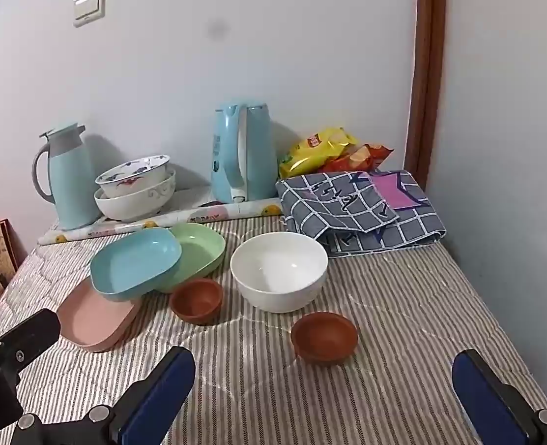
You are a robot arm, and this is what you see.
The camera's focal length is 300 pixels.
Operator: The point at (390, 211) is how far from the camera, in metres?
Robot: about 0.499 m
Operator: Farther one, the point at (364, 101) or the point at (308, 403)?
Robot: the point at (364, 101)
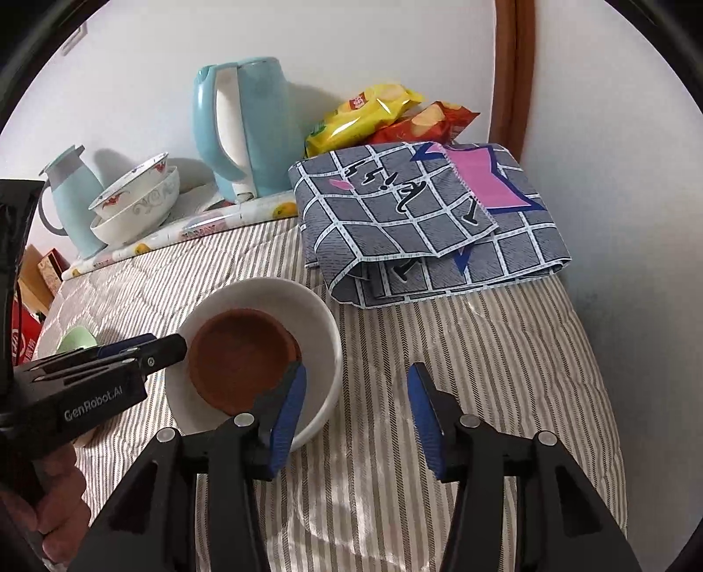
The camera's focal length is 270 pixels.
Operator: The point at (452, 437) is how far from the camera, in metres?
Robot: about 0.072 m
Operator: Farther one, the point at (378, 154) or the point at (193, 157)?
Robot: the point at (193, 157)
